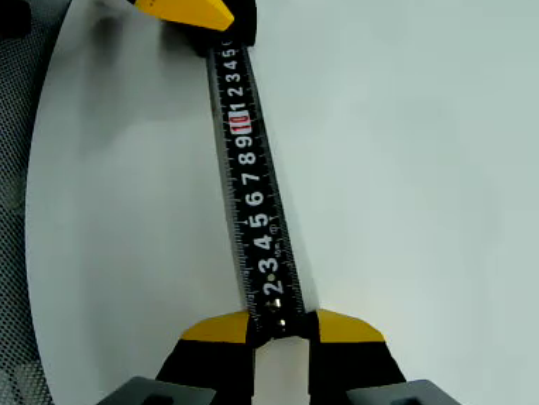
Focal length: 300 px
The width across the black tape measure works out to 0.022 m.
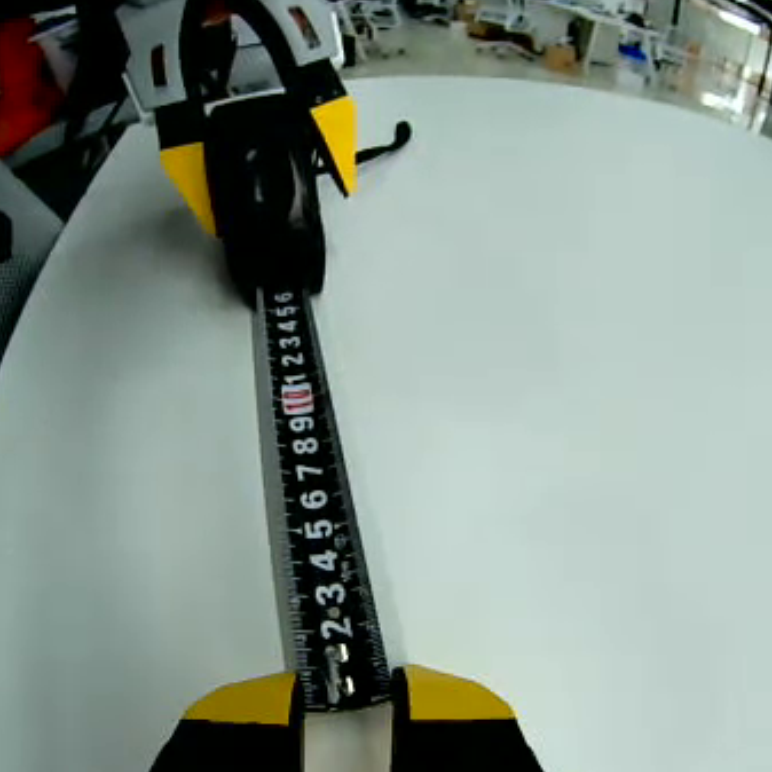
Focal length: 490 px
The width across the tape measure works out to 0.026 m.
